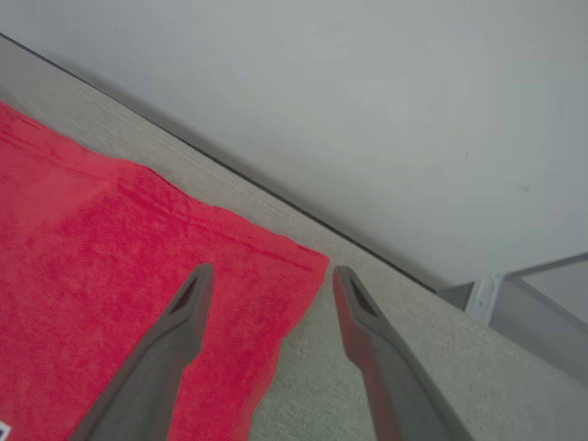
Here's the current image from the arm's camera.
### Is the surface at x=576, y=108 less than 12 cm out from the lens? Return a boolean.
False

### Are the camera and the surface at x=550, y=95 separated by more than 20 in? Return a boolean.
False

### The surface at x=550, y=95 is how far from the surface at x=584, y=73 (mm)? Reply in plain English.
Straight-line distance, the surface at x=584, y=73 to the surface at x=550, y=95: 22 mm.

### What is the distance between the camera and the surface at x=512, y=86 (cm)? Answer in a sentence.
The distance between the lens and the surface at x=512, y=86 is 22.4 cm.

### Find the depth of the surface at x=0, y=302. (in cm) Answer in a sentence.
The z-distance from the camera to the surface at x=0, y=302 is 14.7 cm.

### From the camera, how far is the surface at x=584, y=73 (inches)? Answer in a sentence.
The camera sees the surface at x=584, y=73 at a depth of 7.7 in.

